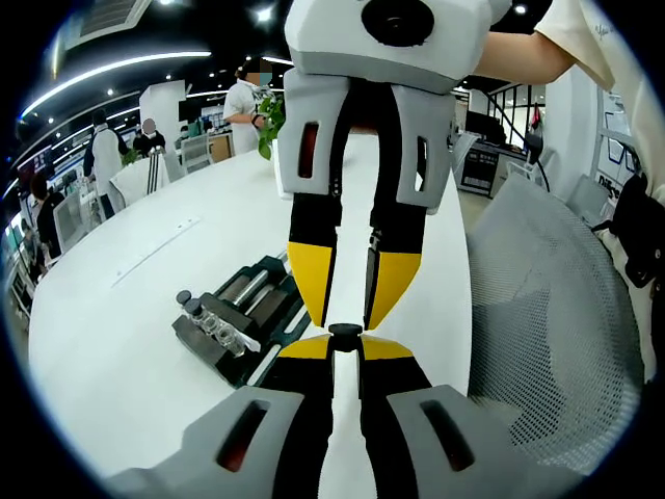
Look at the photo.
Work out how far the point at (241, 286) is from the camera's viewpoint. Give it in mm. 251 millimetres
How far is the point at (442, 204) from me, looking through this camera? Give it in mm. 529 millimetres
What's the distance from my viewpoint to the point at (397, 99)? Give it in mm. 85 millimetres
